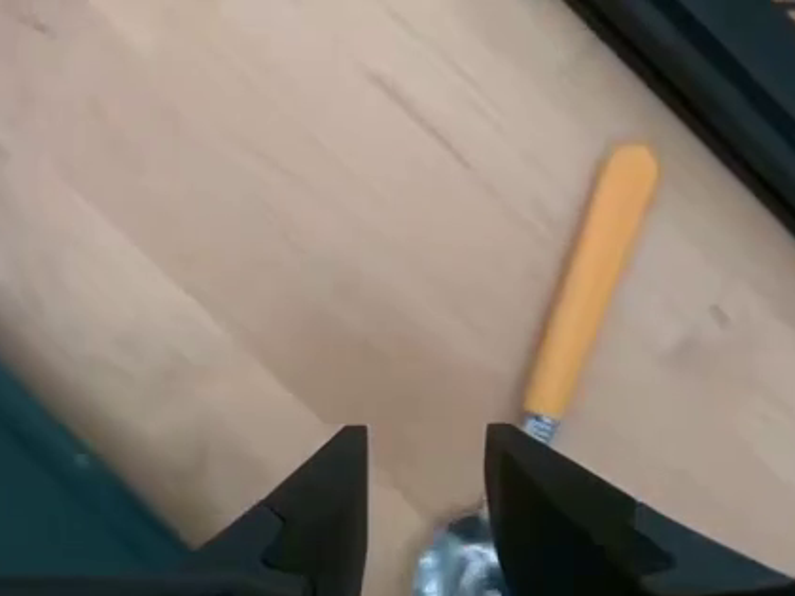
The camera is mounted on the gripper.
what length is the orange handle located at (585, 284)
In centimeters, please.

My estimate is 9.7 centimeters.

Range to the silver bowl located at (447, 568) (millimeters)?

The camera is 202 millimeters from the silver bowl located at (447, 568).

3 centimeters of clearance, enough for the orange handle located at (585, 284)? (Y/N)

Y

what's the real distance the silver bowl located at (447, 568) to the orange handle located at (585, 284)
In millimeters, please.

Straight line: 105 millimeters.

